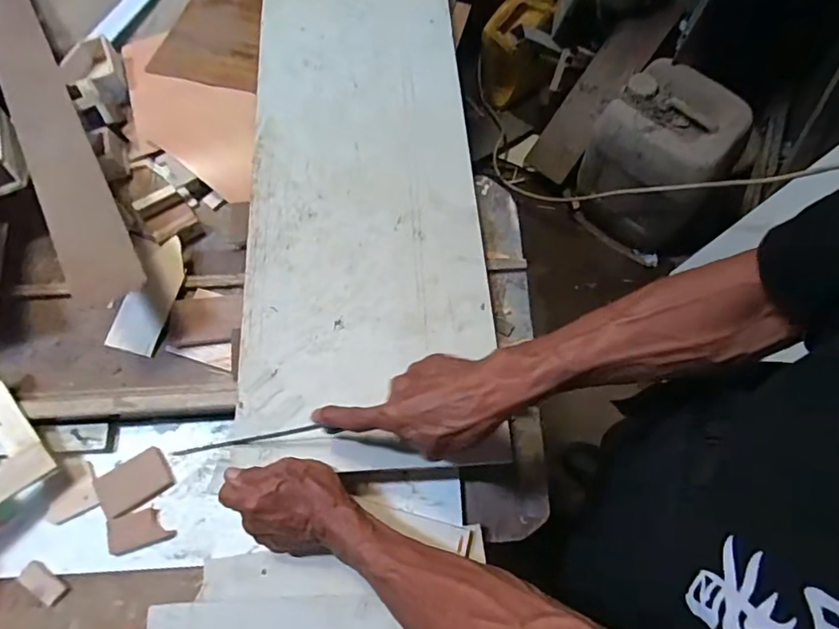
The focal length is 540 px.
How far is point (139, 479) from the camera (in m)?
0.53
